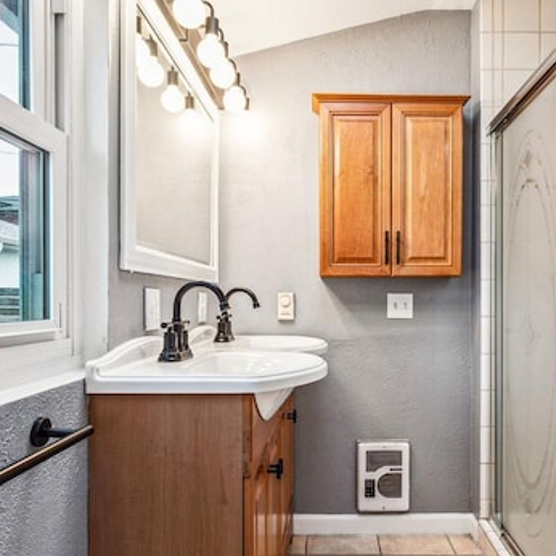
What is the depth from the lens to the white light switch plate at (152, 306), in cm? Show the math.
Opposite edges: (151, 287), (152, 332)
Real size parallel to the image plane ≈ 13.2 cm
Size in pixels = √((152 − 151)² + (332 − 287)²) = 45 px
Focal length ≈ 490 px
Depth = focal length × real size ÷ size in pixels = 490 × 13.2 ÷ 45 = 143.7 cm
